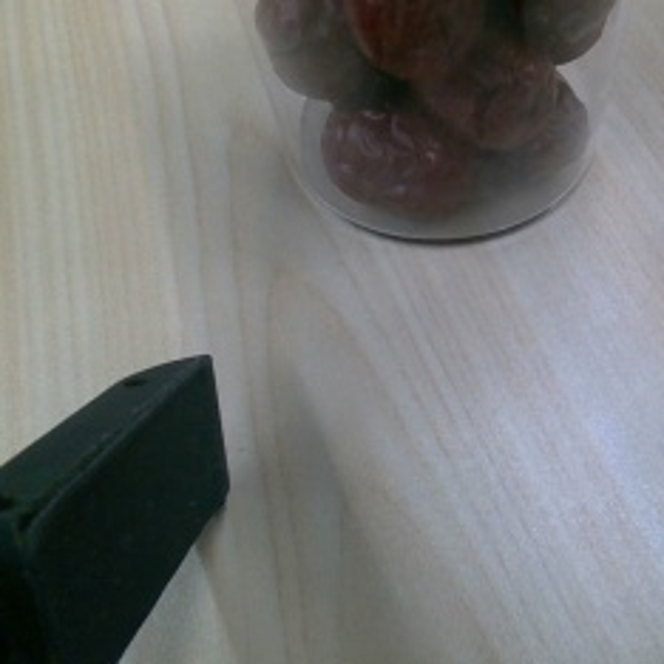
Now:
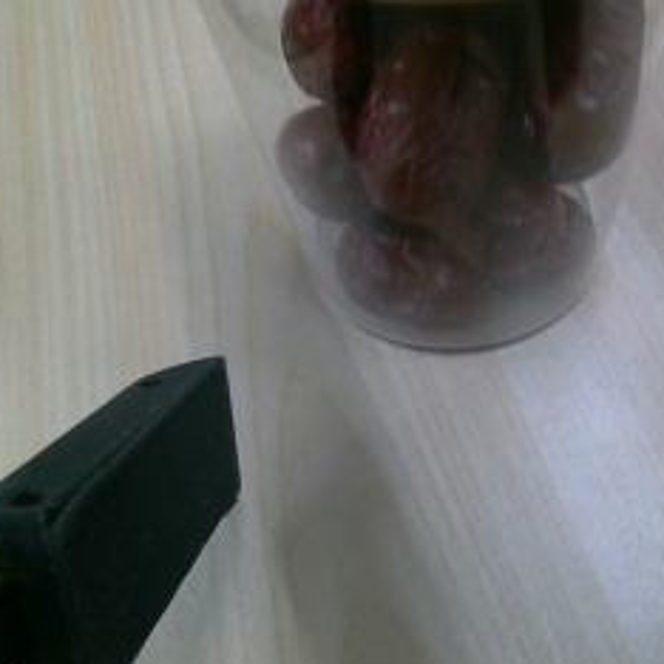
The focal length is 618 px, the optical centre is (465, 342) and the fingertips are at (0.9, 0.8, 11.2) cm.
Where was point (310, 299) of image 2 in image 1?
[296, 197]
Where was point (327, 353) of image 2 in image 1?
[314, 248]
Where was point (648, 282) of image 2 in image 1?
[640, 176]
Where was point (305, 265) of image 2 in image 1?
[289, 164]
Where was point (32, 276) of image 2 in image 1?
[3, 184]
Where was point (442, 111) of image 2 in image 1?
out of view
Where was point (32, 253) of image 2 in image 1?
[2, 163]
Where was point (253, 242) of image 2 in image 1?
[236, 146]
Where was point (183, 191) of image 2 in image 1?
[160, 100]
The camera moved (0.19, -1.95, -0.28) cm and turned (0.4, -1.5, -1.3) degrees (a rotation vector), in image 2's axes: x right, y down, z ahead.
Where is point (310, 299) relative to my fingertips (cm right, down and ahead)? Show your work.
In image 1: (296, 197)
Lens distortion: small
With the camera's turn undone = (296, 197) rotated by (-0.4, 1.5, 1.3) degrees = (317, 199)
Shift in y = 199 − 299 = -100 px
Pixels from centre = 199 − 342 = -143 px
Depth = (focal length × move down − pixels from centre × move ahead) / shift = (618 × (-1.95) − (-143) × (-0.28)) / (-100) = (-1205.1 − 40.04) / (-100) = -1245.14 / (-100) = 12.5 cm
Right of the camera = (x − centre x) × depth / focal length = (310 − 465) × 12.5 / 618 = -3.1 cm
Down from the camera = (y − centre y) × depth / focal length = (299 − 342) × 12.5 / 618 = -0.9 cm
From the fingertips = (right, down, depth) − fingertips = (-3.1, -0.9, 12.5) − (0.9, 0.8, 11.2) = (-4.0, -1.7, 1.3) cm
Between the fingers? no
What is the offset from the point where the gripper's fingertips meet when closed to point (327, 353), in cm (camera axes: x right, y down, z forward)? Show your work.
In image 1: (314, 248)
Lens distortion: small
With the camera's turn undone = (314, 248) rotated by (-0.4, 1.5, 1.3) degrees = (333, 250)
Shift in y = 250 − 353 = -103 px
Pixels from centre = 250 − 342 = -92 px
Depth = (focal length × move down − pixels from centre × move ahead) / shift = (618 × (-1.95) − (-92) × (-0.28)) / (-103) = (-1205.1 − 25.76) / (-103) = -1230.86 / (-103) = 12.0 cm
Right of the camera = (x − centre x) × depth / focal length = (327 − 465) × 12.0 / 618 = -2.7 cm
Down from the camera = (y − centre y) × depth / focal length = (353 − 342) × 12.0 / 618 = 0.2 cm
From the fingertips = (right, down, depth) − fingertips = (-2.7, 0.2, 12.0) − (0.9, 0.8, 11.2) = (-3.6, -0.6, 0.8) cm
Between the fingers? maybe
